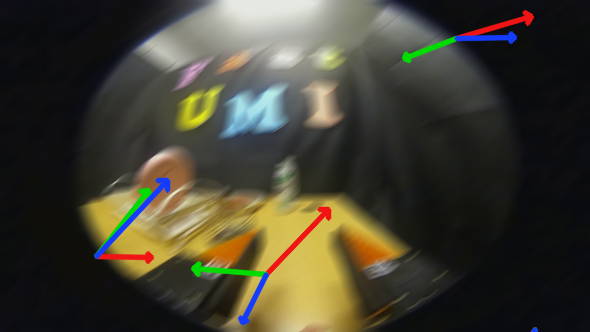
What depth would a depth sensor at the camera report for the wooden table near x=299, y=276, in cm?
16cm.
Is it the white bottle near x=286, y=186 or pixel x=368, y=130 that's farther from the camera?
Pixel x=368, y=130.
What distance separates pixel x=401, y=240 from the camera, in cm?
51cm.
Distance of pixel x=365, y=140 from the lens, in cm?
74cm.
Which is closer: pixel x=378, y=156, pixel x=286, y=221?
Pixel x=286, y=221.
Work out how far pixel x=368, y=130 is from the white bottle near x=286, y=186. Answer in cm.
58cm.
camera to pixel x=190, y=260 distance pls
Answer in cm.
6cm.
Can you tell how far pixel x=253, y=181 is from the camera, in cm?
72cm.
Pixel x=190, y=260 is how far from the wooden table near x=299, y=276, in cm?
16cm.
